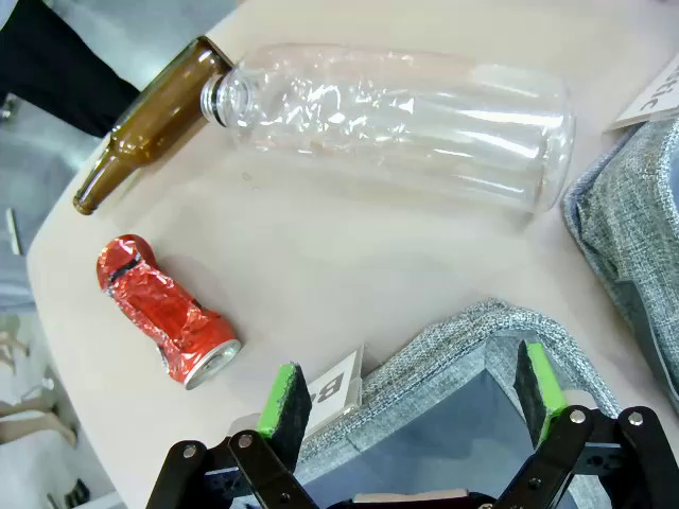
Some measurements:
The vector from the Bottle basket at <467, 337> to the crushed red can at <163, 310> has a length of 20 centimetres.
The Bottle basket at <467, 337> has a depth from the camera of 16 centimetres.
Comparing the crushed red can at <163, 310> and pixel <599, 443>, the more distant object is the crushed red can at <163, 310>.
Pixel <76, 341> sits 33 centimetres from the camera.
Ranking pixel <342, 347> and pixel <631, 268> by depth, the farther comes out as pixel <342, 347>.
